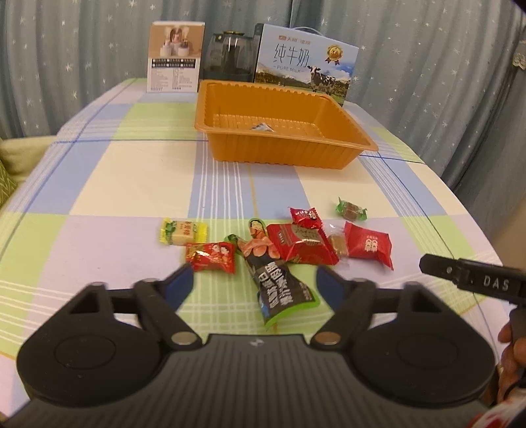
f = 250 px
Moving sideways at a steady speed, the yellow candy seen at column 184, row 231 would exit the picture slowest by heading which way, right or left? Return JSON. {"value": "right"}
If a horizontal line sweeps down the photo from its top edge, which would it touch first, the red candy seen at column 212, row 257 or the dark jar? Return JSON. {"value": "the dark jar"}
At a constant speed, which of the red candy seen at column 212, row 257 or the dark jar would the camera reach sooner if heading straight for it? Return JSON. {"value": "the red candy"}
